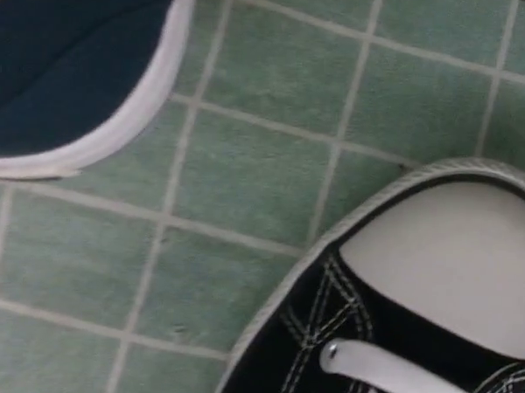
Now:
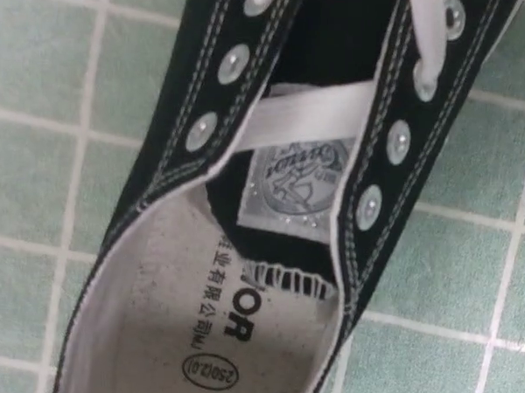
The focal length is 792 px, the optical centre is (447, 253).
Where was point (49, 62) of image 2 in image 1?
out of view
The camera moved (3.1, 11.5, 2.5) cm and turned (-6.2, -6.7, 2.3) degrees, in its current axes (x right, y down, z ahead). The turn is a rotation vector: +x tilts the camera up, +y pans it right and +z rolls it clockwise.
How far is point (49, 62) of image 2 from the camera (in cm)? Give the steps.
Match in image 1: out of view, so can't triangulate
Estimated depth ≈ 24.3 cm
